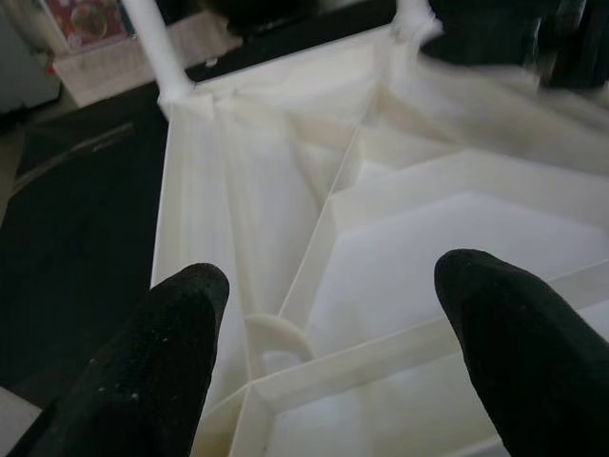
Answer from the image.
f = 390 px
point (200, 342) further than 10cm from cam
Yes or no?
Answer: no
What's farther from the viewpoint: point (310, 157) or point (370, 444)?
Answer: point (310, 157)
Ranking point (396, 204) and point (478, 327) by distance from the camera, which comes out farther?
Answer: point (396, 204)
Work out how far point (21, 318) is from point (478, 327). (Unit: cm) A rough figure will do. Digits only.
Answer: 37
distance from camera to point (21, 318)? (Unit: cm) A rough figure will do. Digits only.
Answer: 33
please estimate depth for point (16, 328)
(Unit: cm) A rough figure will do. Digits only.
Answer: 32
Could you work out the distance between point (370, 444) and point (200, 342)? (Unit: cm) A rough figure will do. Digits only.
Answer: 15
